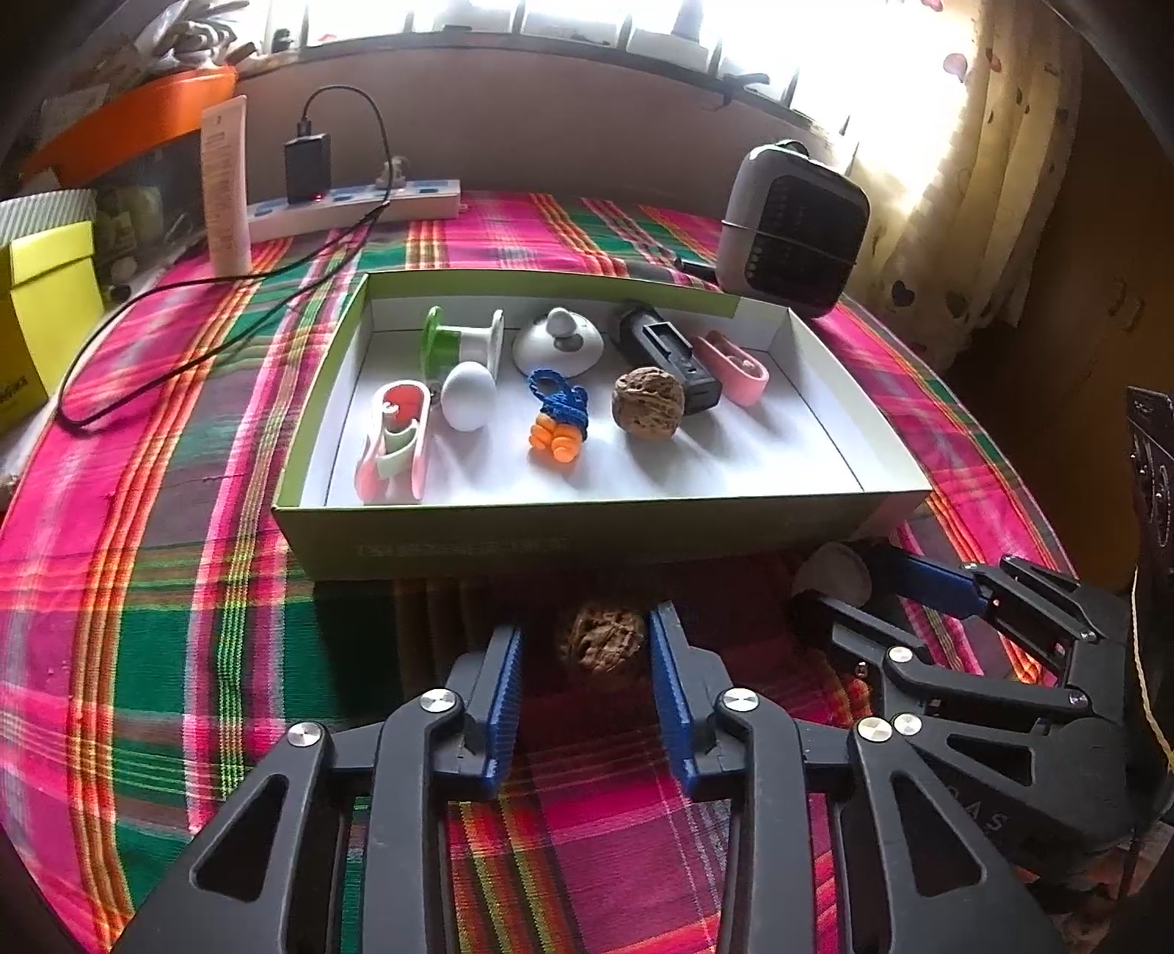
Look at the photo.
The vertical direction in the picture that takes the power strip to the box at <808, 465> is down.
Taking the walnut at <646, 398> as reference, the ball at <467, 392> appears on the left side in the photo.
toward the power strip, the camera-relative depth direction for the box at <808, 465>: farther
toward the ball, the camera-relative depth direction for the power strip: closer
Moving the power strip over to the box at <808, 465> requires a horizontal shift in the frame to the right.
